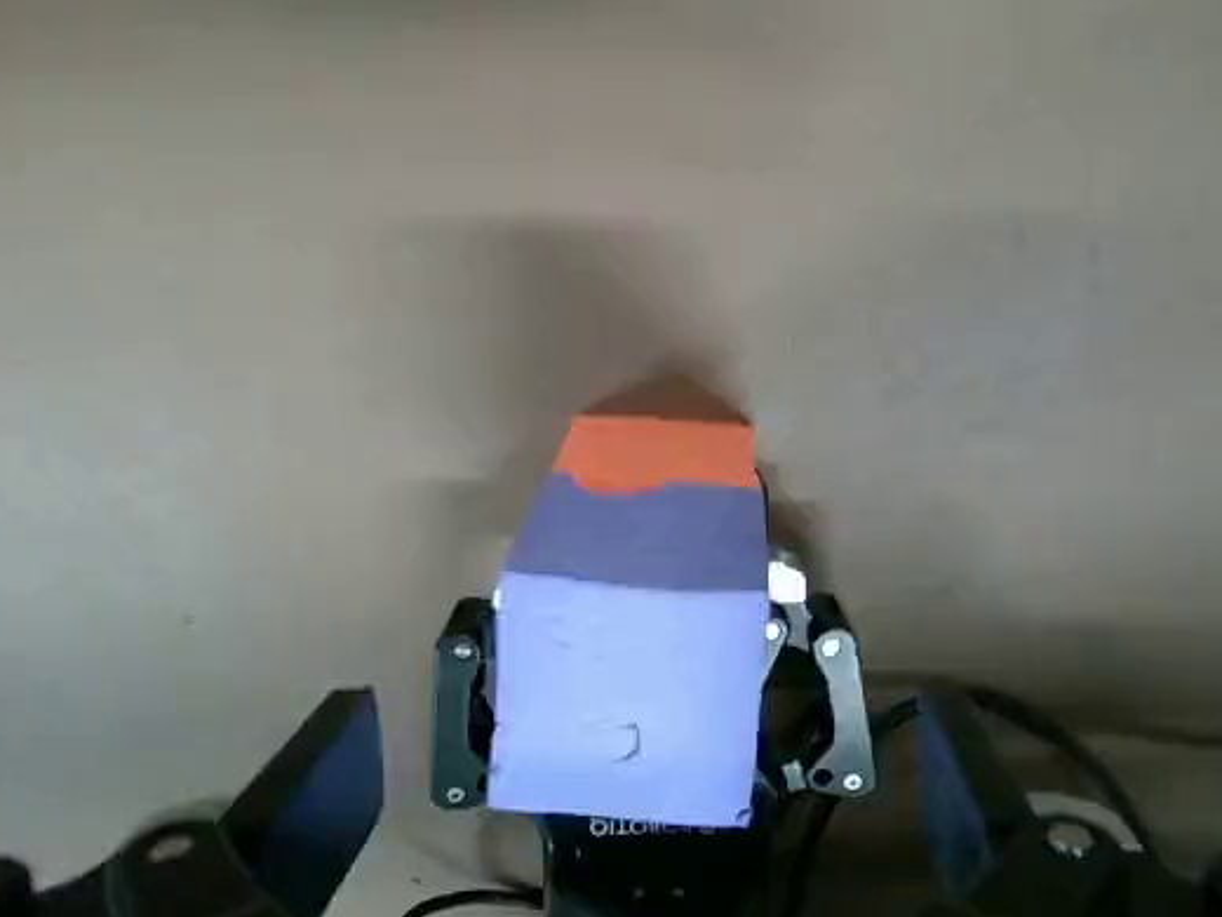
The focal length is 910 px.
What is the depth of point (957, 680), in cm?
33.0
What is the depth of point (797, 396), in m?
0.300
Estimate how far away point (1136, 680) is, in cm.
32.9
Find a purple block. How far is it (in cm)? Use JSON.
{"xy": [626, 690], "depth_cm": 19.6}
